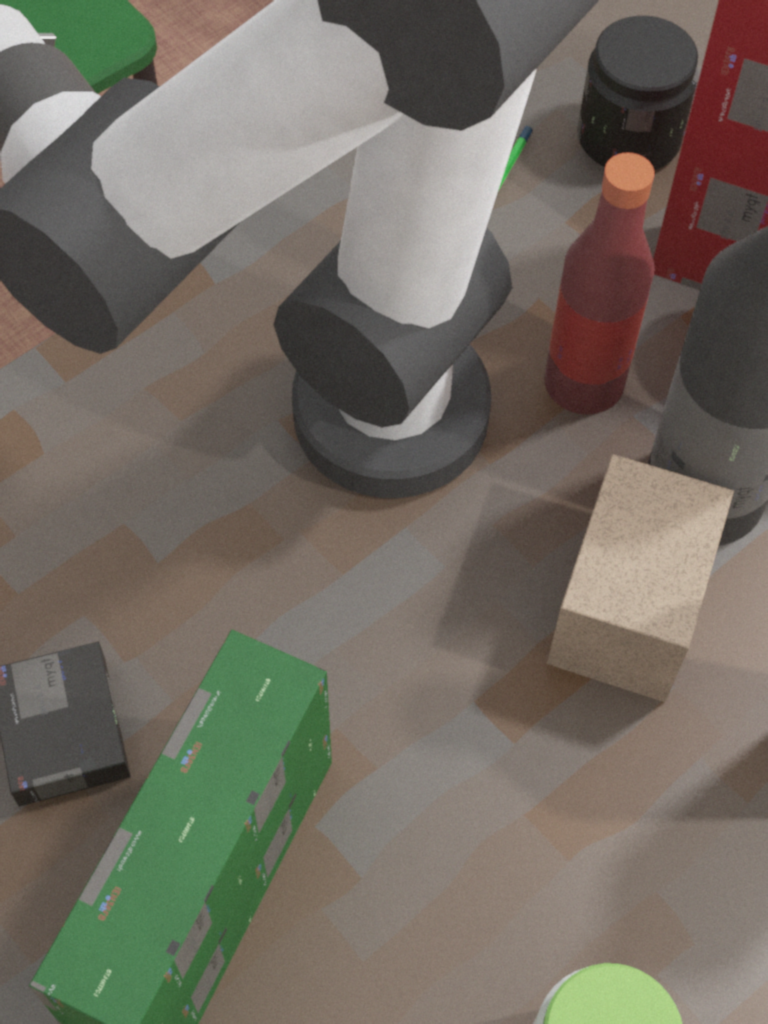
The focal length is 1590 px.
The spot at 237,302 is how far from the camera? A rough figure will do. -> about 48 inches
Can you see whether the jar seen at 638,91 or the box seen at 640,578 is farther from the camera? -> the jar
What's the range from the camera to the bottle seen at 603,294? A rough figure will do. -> about 41 inches
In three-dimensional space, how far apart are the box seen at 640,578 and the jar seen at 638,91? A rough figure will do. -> about 16 inches
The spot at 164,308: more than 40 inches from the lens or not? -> yes
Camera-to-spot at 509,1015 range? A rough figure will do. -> about 38 inches
